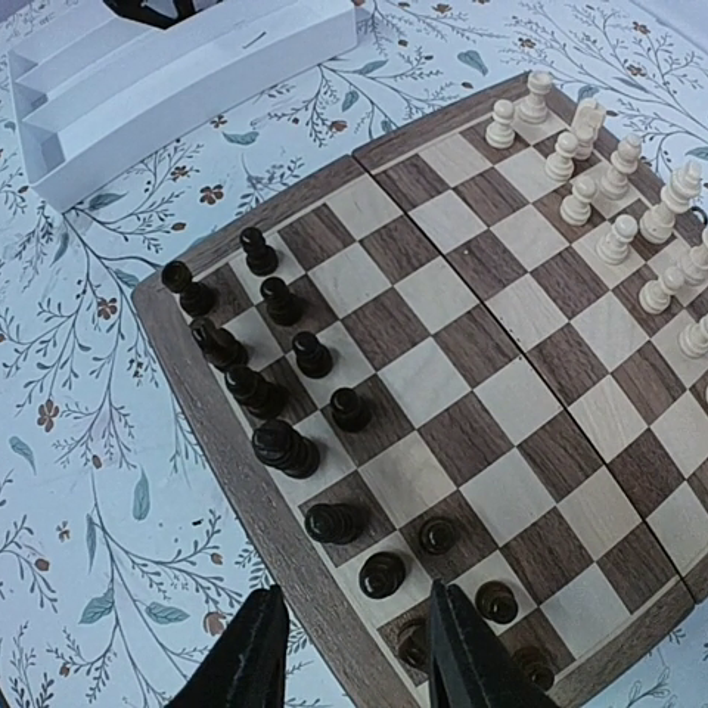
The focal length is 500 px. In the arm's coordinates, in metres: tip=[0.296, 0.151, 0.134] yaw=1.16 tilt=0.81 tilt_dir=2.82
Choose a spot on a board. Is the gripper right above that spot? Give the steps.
Board: at (543, 421)
Spot straight below the gripper: (373, 580)
Gap right in the image ≈ 0.073 m
Gap up in the image ≈ 0.059 m
Image right, in the arm's axes = (cos(yaw), sin(yaw)) = (cos(1.16), sin(1.16)) = (0.399, 0.917)
Image up, in the arm's axes = (-sin(yaw), cos(yaw)) = (-0.917, 0.399)
Move = gap right * image right + gap up * image up = 0.073 * (0.399, 0.917) + 0.059 * (-0.917, 0.399) = (-0.025, 0.090) m
New position = tip + move = (0.296, 0.151) + (-0.025, 0.090) = (0.271, 0.241) m
Length of the move = sqrt((-0.025)^2 + 0.090^2) = 0.093 m
Lined up (within 0.02 m)? 0.093 >= 0.02, so no
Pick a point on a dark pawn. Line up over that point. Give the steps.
Dark pawn: at (313, 357)
Spot straight below the gripper: (373, 580)
Gap right in the image ≈ -0.023 m
Gap up in the image ≈ 0.088 m
Image right, in the arm's axes = (cos(yaw), sin(yaw)) = (cos(1.16), sin(1.16)) = (0.399, 0.917)
Image up, in the arm's axes = (-sin(yaw), cos(yaw)) = (-0.917, 0.399)
Move = gap right * image right + gap up * image up = -0.023 * (0.399, 0.917) + 0.088 * (-0.917, 0.399) = (-0.090, 0.014) m
New position = tip + move = (0.296, 0.151) + (-0.090, 0.014) = (0.206, 0.165) m
Length of the move = sqrt((-0.090)^2 + 0.014^2) = 0.091 m
Already lined up (within 0.02 m)? 0.091 >= 0.02, so no
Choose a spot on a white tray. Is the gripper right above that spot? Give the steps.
White tray: at (106, 87)
Spot straight below the gripper: (373, 580)
Gap right in the image ≈ -0.207 m
Gap up in the image ≈ 0.346 m
Image right, in the arm's axes = (cos(yaw), sin(yaw)) = (cos(1.16), sin(1.16)) = (0.399, 0.917)
Image up, in the arm's axes = (-sin(yaw), cos(yaw)) = (-0.917, 0.399)
Move = gap right * image right + gap up * image up = -0.207 * (0.399, 0.917) + 0.346 * (-0.917, 0.399) = (-0.400, -0.052) m
New position = tip + move = (0.296, 0.151) + (-0.400, -0.052) = (-0.104, 0.099) m
Length of the move = sqrt((-0.400)^2 + (-0.052)^2) = 0.403 m
Lined up (within 0.02 m)? 0.403 >= 0.02, so no
